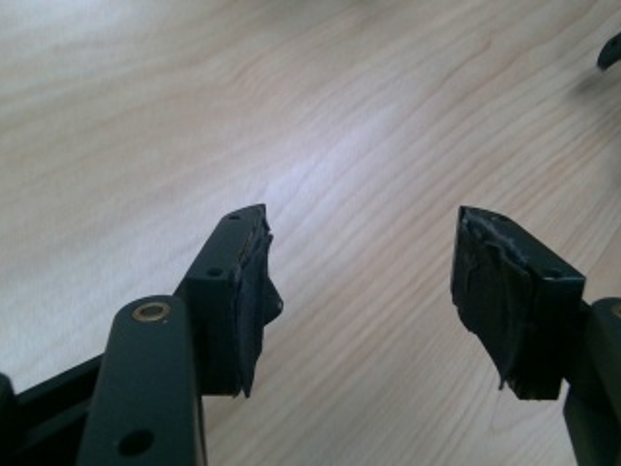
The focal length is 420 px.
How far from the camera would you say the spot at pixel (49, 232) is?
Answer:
5.7 inches
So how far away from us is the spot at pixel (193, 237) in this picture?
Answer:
6.1 inches
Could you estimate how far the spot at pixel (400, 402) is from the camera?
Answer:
6.0 inches
